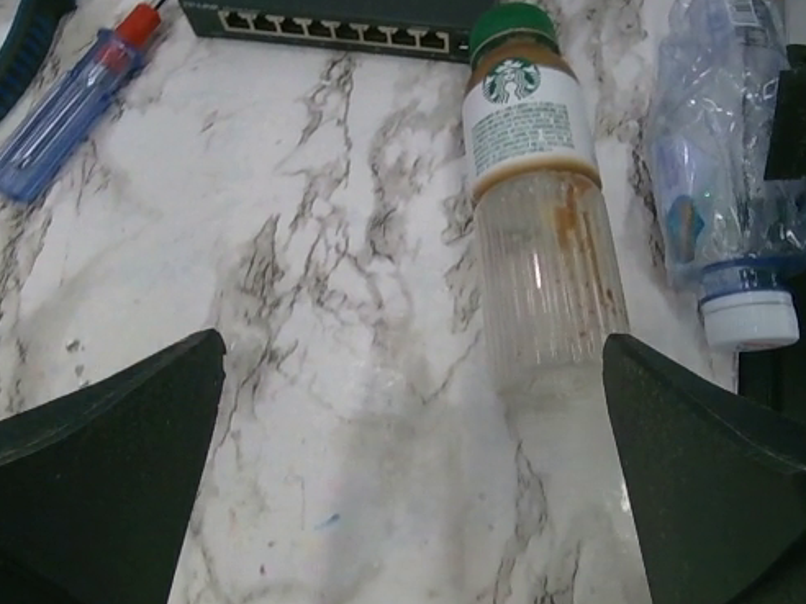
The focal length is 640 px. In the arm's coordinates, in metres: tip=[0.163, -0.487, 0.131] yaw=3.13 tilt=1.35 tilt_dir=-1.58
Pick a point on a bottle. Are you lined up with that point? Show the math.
Bottle: at (554, 300)
Going straight down, the gripper lands at: (436, 450)
Error right in the picture ≈ 0.044 m
Error up in the picture ≈ 0.040 m
Picture right, in the arm's axes = (cos(yaw), sin(yaw)) = (cos(3.13), sin(3.13)) = (-1.000, 0.012)
Picture up, in the arm's axes = (-sin(yaw), cos(yaw)) = (-0.012, -1.000)
Move = error right * picture right + error up * picture up = 0.044 * (-1.000, 0.012) + 0.040 * (-0.012, -1.000) = (-0.044, -0.039) m
Goal = tip + move = (0.163, -0.487) + (-0.044, -0.039) = (0.119, -0.526) m
Length of the move = sqrt((-0.044)^2 + (-0.039)^2) = 0.059 m
Lined up (within 0.02 m)? 0.059 >= 0.02, so no
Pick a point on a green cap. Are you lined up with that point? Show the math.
Green cap: at (503, 22)
Going straight down, the gripper lands at: (436, 450)
Error right in the picture ≈ 0.033 m
Error up in the picture ≈ 0.172 m
Picture right, in the arm's axes = (cos(yaw), sin(yaw)) = (cos(3.13), sin(3.13)) = (-1.000, 0.012)
Picture up, in the arm's axes = (-sin(yaw), cos(yaw)) = (-0.012, -1.000)
Move = error right * picture right + error up * picture up = 0.033 * (-1.000, 0.012) + 0.172 * (-0.012, -1.000) = (-0.035, -0.172) m
Goal = tip + move = (0.163, -0.487) + (-0.035, -0.172) = (0.128, -0.659) m
Length of the move = sqrt((-0.035)^2 + (-0.172)^2) = 0.176 m
Lined up (within 0.02 m)? 0.176 >= 0.02, so no
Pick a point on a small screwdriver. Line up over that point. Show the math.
Small screwdriver: at (22, 171)
Going straight down, the gripper lands at: (436, 450)
Error right in the picture ≈ -0.188 m
Error up in the picture ≈ 0.123 m
Picture right, in the arm's axes = (cos(yaw), sin(yaw)) = (cos(3.13), sin(3.13)) = (-1.000, 0.012)
Picture up, in the arm's axes = (-sin(yaw), cos(yaw)) = (-0.012, -1.000)
Move = error right * picture right + error up * picture up = -0.188 * (-1.000, 0.012) + 0.123 * (-0.012, -1.000) = (0.187, -0.125) m
Goal = tip + move = (0.163, -0.487) + (0.187, -0.125) = (0.350, -0.612) m
Length of the move = sqrt(0.187^2 + (-0.125)^2) = 0.225 m
Lined up already (within 0.02 m)? 0.225 >= 0.02, so no
